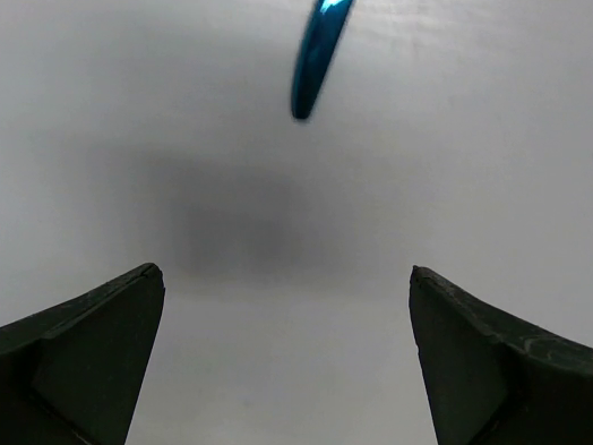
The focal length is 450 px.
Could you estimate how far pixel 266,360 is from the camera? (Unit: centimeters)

30.4 cm.

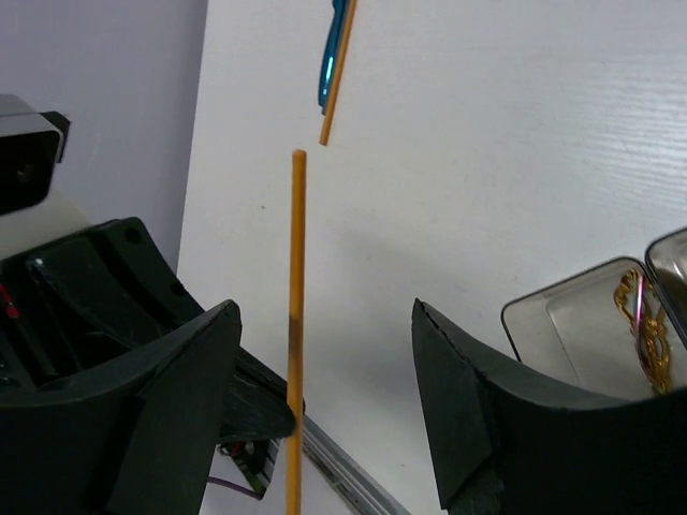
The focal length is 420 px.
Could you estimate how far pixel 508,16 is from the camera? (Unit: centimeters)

30.2 cm.

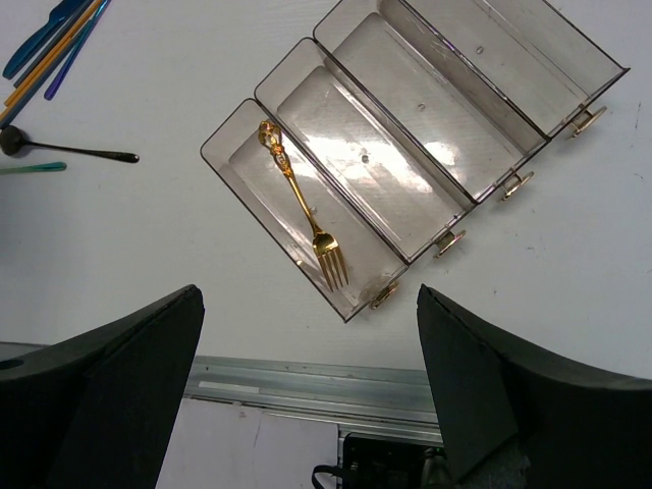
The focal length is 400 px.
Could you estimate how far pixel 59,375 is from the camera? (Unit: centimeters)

6.9 cm.

